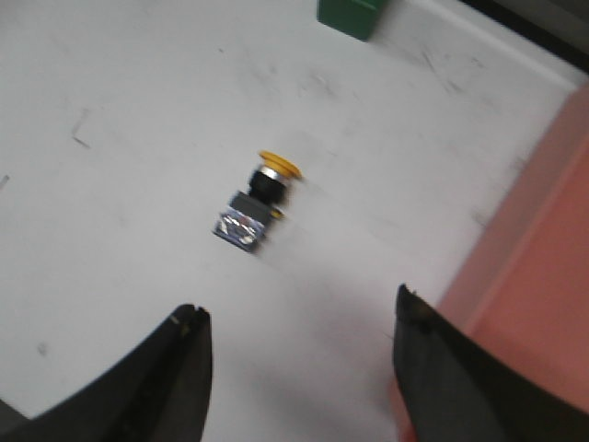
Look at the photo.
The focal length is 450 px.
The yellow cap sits 0.234m from the gripper's fingertips.
